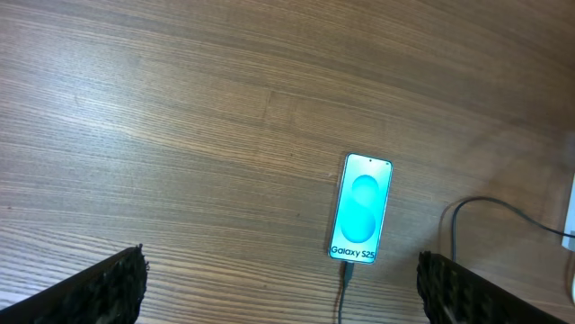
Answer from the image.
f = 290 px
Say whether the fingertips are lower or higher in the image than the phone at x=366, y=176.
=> lower
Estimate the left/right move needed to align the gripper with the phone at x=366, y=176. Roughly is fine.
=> right 0.11m
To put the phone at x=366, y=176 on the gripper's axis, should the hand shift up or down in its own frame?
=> down
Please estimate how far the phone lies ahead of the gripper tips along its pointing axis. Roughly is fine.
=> 0.28m
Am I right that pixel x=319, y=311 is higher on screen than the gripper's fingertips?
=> no
